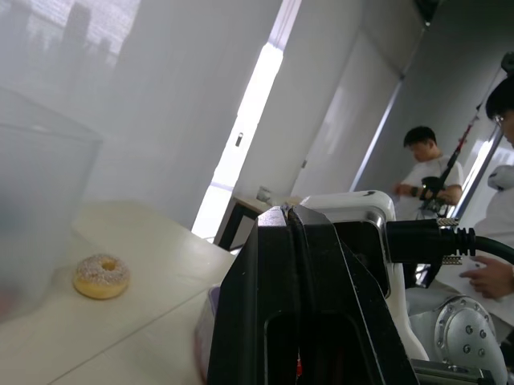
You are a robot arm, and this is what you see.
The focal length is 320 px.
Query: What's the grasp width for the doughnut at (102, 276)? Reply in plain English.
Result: About 75 mm across.
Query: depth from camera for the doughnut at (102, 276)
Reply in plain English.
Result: The depth is 444 mm.
